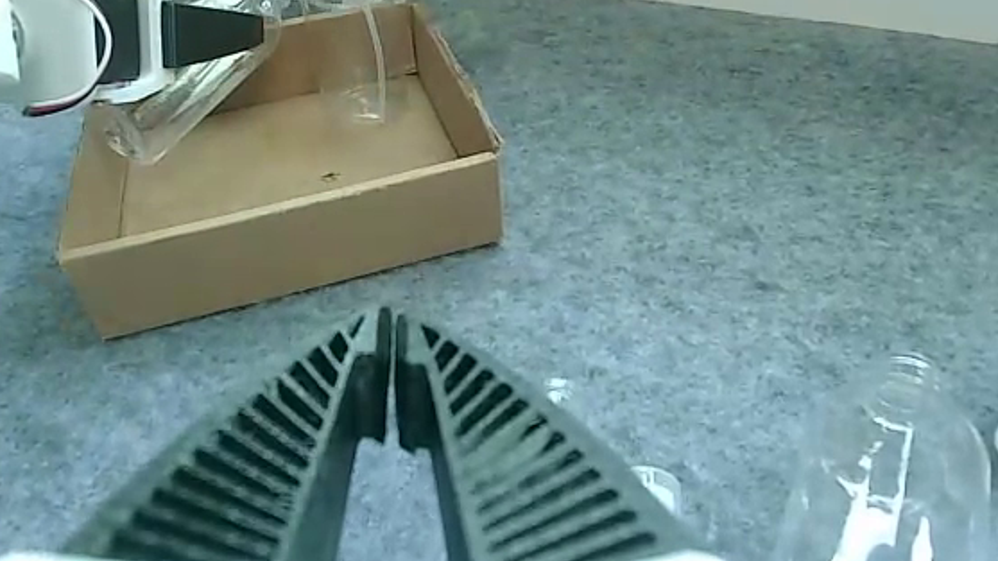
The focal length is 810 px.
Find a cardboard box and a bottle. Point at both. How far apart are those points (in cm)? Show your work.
Cardboard box: at (171, 233), depth ~ 26.7 cm
Bottle: at (887, 513), depth ~ 21.2 cm
Difference across the image ~ 21.8 cm
Depth difference = 26.7 - 21.2 = 5.5 cm
Distance = sqrt(difference across the image**2 + depth difference**2) = sqrt(21.8**2 + 5.5**2) = 22.5 cm
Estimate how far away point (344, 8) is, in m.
0.361
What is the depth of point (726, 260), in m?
0.292
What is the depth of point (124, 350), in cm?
28.4
